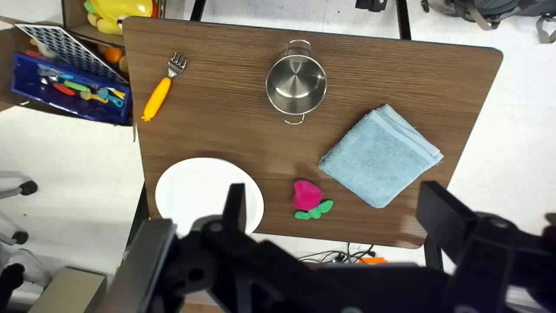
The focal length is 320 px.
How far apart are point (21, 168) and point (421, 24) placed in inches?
76.79

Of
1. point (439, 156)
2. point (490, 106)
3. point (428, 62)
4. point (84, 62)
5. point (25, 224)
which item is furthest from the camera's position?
point (25, 224)

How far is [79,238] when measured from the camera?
1.859 meters

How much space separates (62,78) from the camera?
3.629 feet

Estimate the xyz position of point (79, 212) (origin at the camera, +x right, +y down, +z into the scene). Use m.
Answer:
(-1.096, 0.303, 1.757)

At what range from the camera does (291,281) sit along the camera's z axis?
0.269ft

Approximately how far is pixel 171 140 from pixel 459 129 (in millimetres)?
541

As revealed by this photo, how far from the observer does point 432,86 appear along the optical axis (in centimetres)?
54.1

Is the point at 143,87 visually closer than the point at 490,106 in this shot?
Yes

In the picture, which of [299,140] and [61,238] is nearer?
[299,140]

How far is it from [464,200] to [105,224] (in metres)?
1.868

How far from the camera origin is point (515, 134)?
129.2 centimetres

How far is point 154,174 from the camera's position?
0.673 metres

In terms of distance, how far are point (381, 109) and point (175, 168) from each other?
38.1cm

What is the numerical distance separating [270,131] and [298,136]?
0.054 m

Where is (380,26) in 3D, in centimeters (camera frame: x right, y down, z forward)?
(37.0, -47.7, 115.7)

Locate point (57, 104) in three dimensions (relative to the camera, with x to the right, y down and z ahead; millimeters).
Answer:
(-739, -180, 1069)

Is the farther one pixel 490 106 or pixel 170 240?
pixel 490 106

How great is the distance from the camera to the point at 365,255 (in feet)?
5.098

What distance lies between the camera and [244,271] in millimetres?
91

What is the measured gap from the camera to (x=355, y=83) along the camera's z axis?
54.9cm

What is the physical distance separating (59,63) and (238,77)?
0.873 meters

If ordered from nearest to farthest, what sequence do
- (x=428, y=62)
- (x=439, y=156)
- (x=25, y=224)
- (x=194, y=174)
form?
(x=428, y=62)
(x=439, y=156)
(x=194, y=174)
(x=25, y=224)
